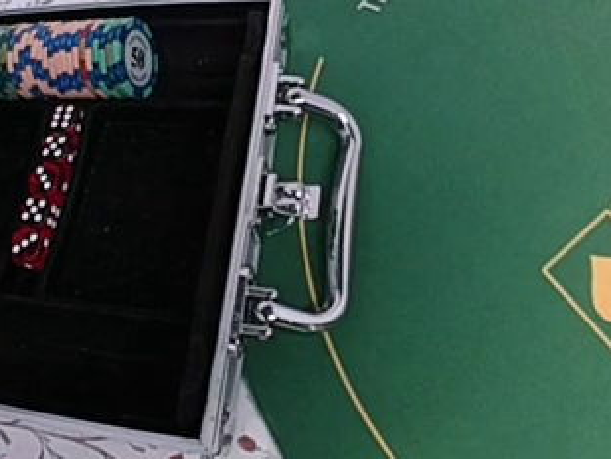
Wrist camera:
Give the depth of the spot at column 546, row 268 relative to the camera. Measure in cm. Answer: 27 cm
What is the depth value of the spot at column 12, row 90? Measure in cm. Answer: 31 cm
How far does the spot at column 487, row 327 sit from the spot at column 384, row 252? Measure in cm. Answer: 5 cm
I'd like the distance from the camera to the spot at column 384, row 252. Measure in cm. Answer: 28 cm
